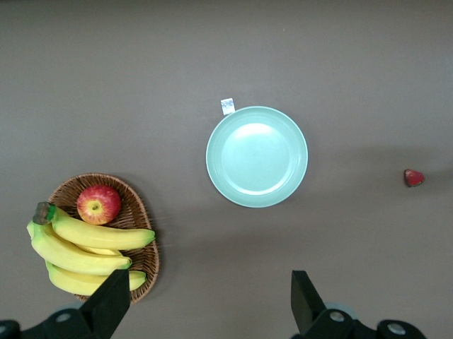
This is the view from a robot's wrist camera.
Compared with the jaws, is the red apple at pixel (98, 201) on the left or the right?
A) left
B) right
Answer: A
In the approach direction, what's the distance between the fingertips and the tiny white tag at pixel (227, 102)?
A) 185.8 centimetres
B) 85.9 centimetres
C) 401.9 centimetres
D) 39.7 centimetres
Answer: D
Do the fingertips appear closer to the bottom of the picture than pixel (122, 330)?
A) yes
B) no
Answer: B
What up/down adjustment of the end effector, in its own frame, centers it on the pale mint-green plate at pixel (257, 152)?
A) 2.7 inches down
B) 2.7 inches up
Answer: B
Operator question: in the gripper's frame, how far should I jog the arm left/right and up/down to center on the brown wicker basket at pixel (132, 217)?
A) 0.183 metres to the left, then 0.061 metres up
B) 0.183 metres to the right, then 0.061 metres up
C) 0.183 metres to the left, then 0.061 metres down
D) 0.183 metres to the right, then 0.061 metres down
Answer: C
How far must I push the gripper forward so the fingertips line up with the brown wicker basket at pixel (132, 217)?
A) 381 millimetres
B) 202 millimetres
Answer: A
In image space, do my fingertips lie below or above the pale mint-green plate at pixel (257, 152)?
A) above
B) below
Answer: B
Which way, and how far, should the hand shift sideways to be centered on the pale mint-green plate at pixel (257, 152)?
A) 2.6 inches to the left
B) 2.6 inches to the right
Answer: B
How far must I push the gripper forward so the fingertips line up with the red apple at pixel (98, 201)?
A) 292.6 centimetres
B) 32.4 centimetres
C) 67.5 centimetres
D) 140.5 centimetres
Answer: B
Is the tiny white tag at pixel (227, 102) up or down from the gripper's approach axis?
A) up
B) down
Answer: A
